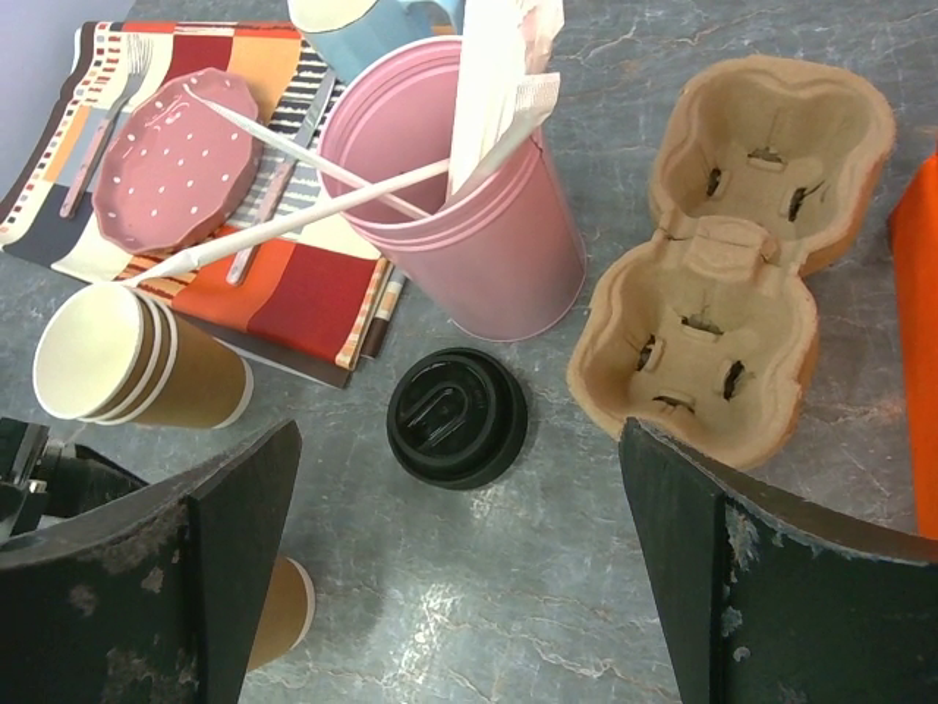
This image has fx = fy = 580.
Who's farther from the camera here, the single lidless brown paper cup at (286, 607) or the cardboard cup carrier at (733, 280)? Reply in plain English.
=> Looks like the single lidless brown paper cup.
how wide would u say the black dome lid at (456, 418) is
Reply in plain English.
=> Looks like 8.7 cm.
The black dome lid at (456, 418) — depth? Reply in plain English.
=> It's 34.4 cm away.
